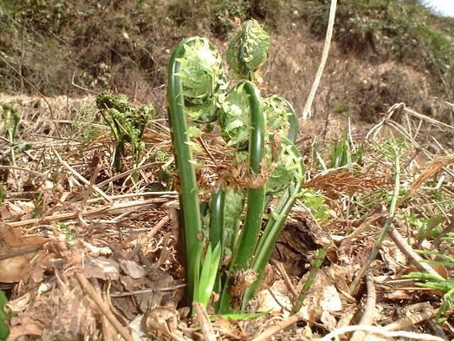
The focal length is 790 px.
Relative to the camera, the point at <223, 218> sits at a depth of 467 millimetres.
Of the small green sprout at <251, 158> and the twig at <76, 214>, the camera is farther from the twig.
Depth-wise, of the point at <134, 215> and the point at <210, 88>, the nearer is the point at <210, 88>.
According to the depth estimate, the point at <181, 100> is 443 millimetres from the camera.
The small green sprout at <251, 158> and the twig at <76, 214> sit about 171 millimetres from each other.
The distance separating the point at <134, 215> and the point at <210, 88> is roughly 197 millimetres.
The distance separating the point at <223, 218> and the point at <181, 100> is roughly 76 millimetres.
